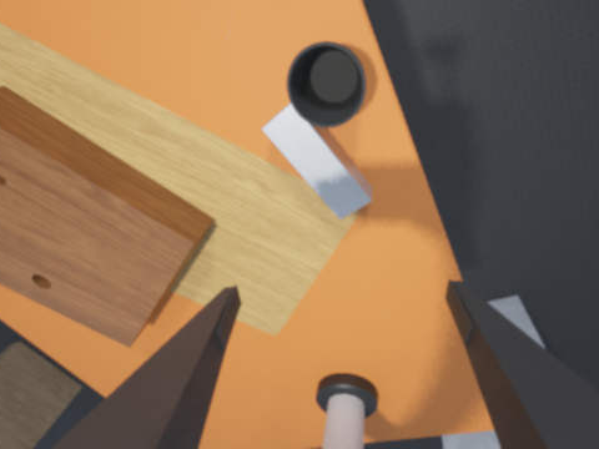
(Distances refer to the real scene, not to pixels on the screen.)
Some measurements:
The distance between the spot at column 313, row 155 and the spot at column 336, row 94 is 5.0 cm.
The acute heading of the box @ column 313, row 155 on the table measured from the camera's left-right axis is 48°.
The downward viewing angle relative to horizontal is 56°.
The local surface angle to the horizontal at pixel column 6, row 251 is 0°.
